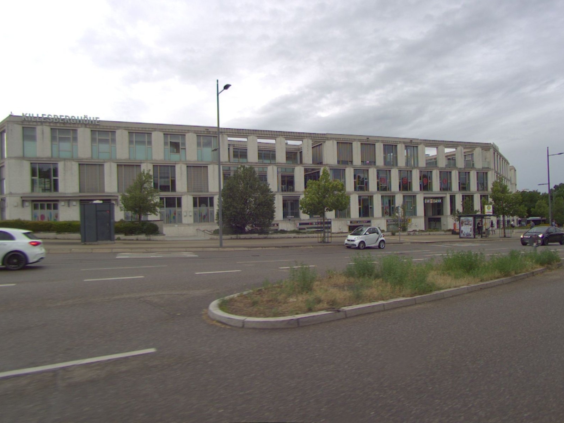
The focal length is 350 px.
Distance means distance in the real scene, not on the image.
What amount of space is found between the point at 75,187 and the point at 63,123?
7351 millimetres

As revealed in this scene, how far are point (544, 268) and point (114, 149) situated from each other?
43.5 m

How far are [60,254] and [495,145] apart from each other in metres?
79.3

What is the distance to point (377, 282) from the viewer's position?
7.45 m

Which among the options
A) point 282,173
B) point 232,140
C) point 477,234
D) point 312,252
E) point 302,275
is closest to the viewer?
point 302,275

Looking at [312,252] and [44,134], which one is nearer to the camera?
[312,252]

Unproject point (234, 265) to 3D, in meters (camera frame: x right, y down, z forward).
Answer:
(-1.65, 1.79, 11.83)

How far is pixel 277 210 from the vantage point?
163 feet

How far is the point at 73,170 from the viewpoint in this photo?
4044 cm

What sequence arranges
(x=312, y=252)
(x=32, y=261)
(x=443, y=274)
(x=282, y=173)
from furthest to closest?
(x=282, y=173), (x=312, y=252), (x=32, y=261), (x=443, y=274)

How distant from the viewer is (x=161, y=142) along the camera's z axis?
44.3m

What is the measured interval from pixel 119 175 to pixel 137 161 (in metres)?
2.66

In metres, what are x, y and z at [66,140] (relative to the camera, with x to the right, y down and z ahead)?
(-25.78, -8.18, 40.62)

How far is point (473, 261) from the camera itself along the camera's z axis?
30.4 ft

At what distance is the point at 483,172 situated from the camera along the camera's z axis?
65.0m

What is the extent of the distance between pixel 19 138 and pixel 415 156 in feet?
184

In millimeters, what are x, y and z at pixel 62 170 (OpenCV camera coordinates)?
(-25842, -4606, 39965)

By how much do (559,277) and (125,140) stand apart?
4393cm

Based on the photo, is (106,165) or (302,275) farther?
(106,165)

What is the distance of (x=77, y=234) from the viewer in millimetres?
27919

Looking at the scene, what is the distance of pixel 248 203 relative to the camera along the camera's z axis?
32273 mm

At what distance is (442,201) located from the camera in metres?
61.3

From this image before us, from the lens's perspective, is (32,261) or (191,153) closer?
(32,261)
